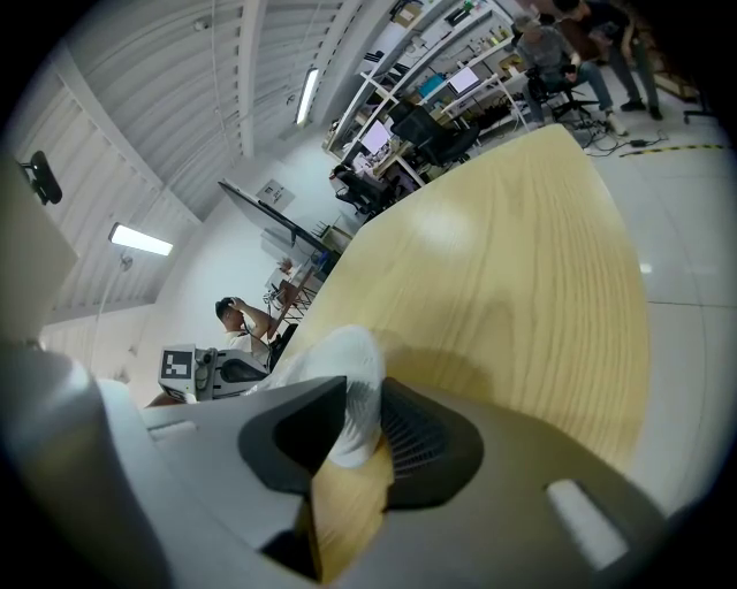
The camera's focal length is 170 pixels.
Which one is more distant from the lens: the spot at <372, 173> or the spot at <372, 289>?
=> the spot at <372, 173>
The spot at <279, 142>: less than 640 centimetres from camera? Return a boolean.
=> true
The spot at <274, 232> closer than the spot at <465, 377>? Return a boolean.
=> false
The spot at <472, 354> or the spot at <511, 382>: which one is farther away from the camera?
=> the spot at <472, 354>
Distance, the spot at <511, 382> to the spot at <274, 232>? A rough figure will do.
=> 273 centimetres
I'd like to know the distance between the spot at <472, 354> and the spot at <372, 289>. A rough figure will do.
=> 19 centimetres
